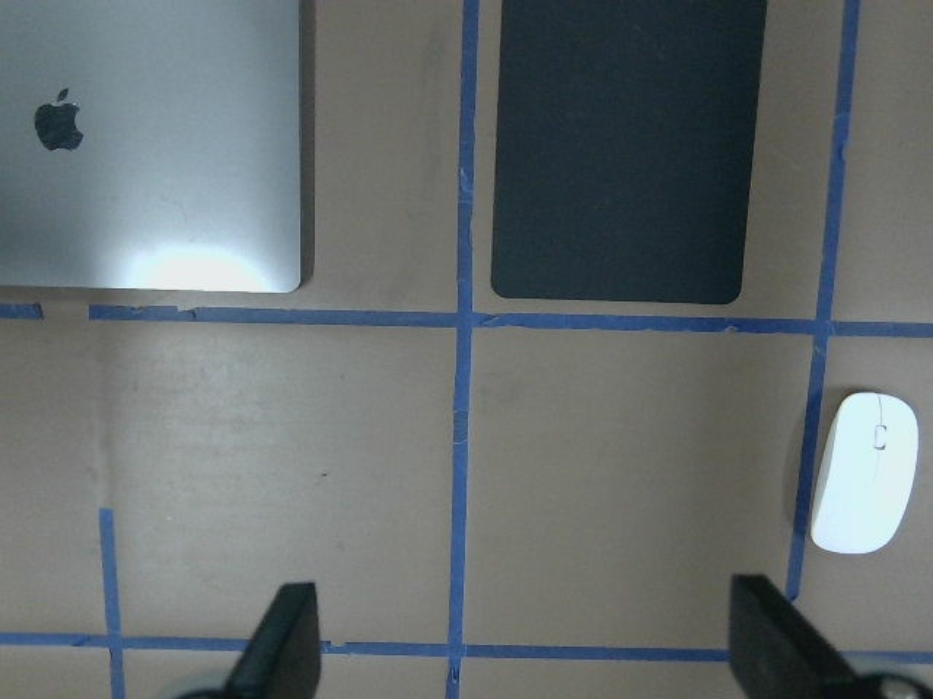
Question: Determine the left-right offset of the mouse at [869, 455] from the fingertips. Tell me briefly.
Answer: My estimate is 0.252 m to the right.

